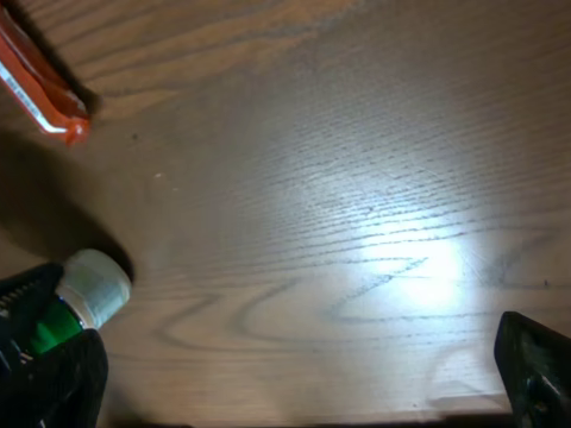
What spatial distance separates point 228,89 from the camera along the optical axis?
0.888 feet

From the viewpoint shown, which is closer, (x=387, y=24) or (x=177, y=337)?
(x=387, y=24)

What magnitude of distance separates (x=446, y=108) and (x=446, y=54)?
3.3cm

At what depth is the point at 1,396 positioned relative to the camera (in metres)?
0.07

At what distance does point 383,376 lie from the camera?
14.66 inches

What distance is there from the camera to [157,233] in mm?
351

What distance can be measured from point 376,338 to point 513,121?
0.701 feet

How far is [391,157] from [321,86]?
0.07m

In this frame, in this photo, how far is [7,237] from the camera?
15.75 inches

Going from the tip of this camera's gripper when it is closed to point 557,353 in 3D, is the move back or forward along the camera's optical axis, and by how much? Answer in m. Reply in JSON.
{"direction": "back", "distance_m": 0.023}

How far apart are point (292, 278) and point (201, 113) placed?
0.16m

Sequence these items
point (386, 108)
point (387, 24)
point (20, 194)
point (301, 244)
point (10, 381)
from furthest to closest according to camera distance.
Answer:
point (20, 194), point (301, 244), point (386, 108), point (387, 24), point (10, 381)

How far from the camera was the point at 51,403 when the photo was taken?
0.255 ft

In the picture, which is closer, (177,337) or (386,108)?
(386,108)

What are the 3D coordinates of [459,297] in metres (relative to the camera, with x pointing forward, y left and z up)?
(0.309, -0.141, -0.068)

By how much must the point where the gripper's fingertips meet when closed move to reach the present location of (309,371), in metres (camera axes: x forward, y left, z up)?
(0.299, -0.024, -0.126)

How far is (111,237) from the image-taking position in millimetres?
367

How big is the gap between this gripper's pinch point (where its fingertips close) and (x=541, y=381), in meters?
0.05

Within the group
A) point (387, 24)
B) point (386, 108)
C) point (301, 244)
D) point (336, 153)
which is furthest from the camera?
point (301, 244)

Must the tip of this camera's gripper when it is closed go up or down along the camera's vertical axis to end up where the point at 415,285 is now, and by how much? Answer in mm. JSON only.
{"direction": "down", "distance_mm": 24}

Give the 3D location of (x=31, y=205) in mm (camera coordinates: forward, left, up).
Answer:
(369, 243, 9)

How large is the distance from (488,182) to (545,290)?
0.339ft

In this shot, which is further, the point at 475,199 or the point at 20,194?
the point at 20,194

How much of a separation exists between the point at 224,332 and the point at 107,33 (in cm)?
28.4

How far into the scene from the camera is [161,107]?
11.37 inches

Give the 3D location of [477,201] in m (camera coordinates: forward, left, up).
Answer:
(0.268, -0.135, 0.009)

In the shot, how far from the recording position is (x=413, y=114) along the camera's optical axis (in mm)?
250
